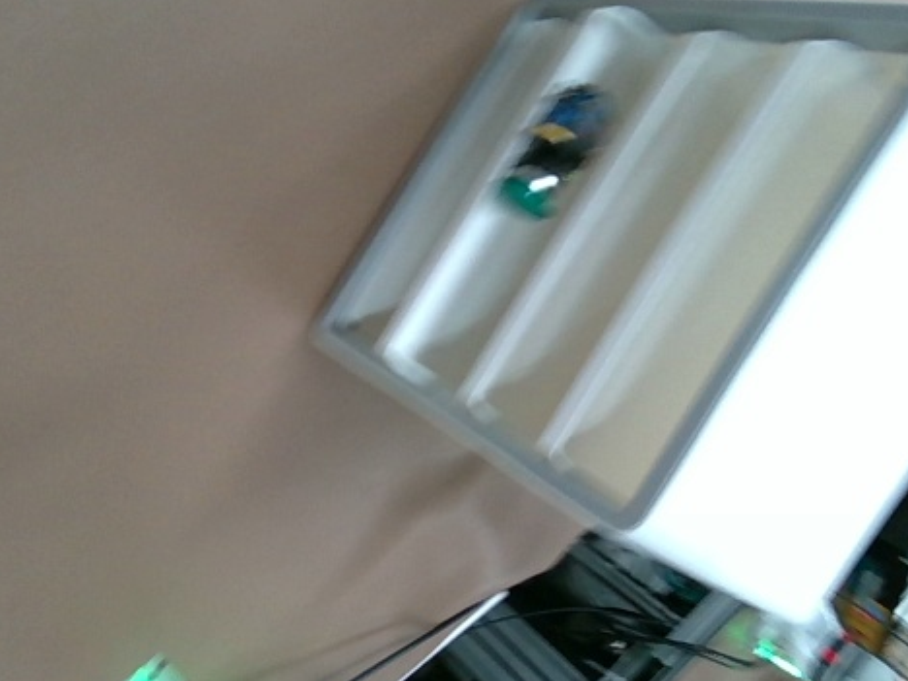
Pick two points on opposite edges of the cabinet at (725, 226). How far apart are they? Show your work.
Physical size ≈ 28.5 cm
Edges: (553, 495), (869, 4)
Size in pixels = √((869 − 553)² + (495 − 4)²) = 584 px
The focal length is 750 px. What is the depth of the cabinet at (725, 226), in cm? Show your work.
Distance = focal length × physical size ÷ size in pixels = 750 × 28.5 ÷ 584 = 36.6 cm
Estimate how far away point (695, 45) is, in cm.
41.5
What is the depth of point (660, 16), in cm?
43.9
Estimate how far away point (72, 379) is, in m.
0.450
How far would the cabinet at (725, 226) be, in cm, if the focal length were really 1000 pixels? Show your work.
Distance = focal length × physical size ÷ size in pixels = 1000 × 28.5 ÷ 584 = 48.8 cm
